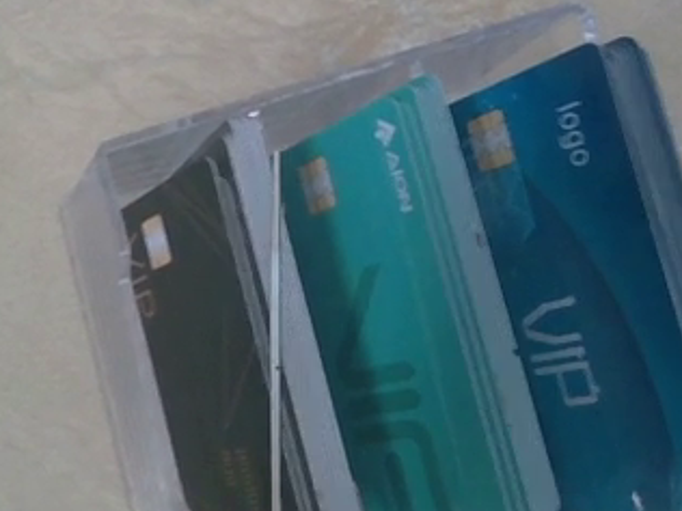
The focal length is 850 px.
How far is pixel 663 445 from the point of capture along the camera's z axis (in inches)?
6.05

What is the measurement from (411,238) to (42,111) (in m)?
0.111

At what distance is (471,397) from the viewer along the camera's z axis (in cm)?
15.8

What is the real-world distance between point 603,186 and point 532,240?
0.017 metres

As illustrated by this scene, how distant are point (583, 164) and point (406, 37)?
86 mm

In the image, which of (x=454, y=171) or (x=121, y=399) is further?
(x=121, y=399)

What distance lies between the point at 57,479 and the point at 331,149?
10.9 cm

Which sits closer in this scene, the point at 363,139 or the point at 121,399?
the point at 363,139

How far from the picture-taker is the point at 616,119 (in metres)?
0.154

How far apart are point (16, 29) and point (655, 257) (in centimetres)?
16.7

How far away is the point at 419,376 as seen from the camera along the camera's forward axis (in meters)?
0.165

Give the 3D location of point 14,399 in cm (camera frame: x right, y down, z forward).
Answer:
(-8.2, 3.6, 20.8)

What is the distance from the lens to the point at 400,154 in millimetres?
163

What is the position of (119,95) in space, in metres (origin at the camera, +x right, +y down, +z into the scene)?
(-0.058, -0.042, 0.220)

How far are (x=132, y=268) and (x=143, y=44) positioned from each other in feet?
0.241

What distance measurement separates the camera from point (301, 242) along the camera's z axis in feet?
0.596

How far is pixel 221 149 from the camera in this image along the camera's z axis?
0.542 feet

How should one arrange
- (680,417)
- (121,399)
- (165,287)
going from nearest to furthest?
(680,417) → (165,287) → (121,399)

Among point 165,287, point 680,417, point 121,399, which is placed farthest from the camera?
point 121,399

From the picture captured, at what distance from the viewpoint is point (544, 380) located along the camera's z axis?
16.7 centimetres

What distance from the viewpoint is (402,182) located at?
16.3 cm

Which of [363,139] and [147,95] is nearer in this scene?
[363,139]

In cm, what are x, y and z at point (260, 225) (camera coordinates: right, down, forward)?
(-1.6, -0.6, 16.2)
